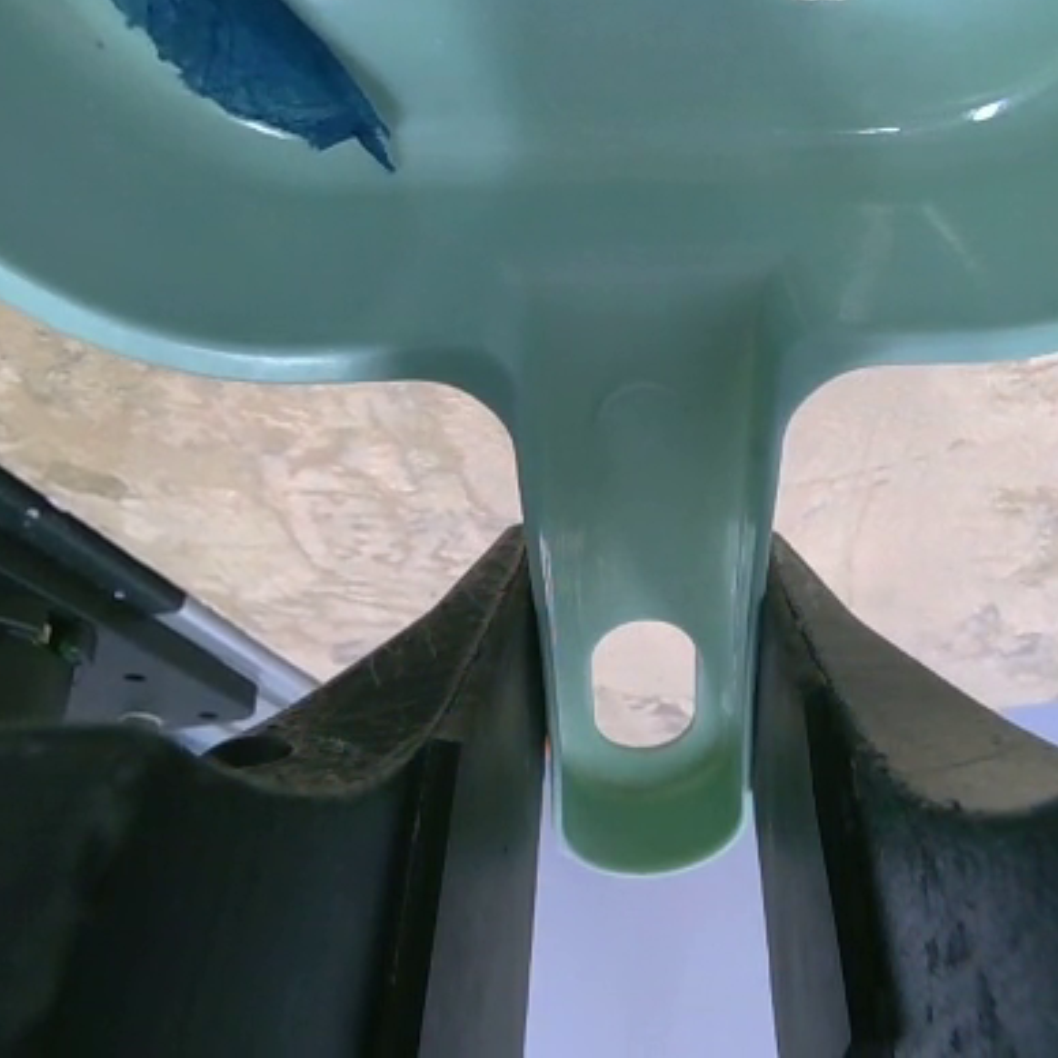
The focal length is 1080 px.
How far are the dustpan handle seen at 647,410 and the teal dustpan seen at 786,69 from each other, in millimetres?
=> My estimate is 41 mm.
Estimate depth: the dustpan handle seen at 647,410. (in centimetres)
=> Somewhere near 10.8 cm.
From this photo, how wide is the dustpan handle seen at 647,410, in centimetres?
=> Just about 2.5 cm.
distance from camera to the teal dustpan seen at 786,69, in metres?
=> 0.117 m, roughly.
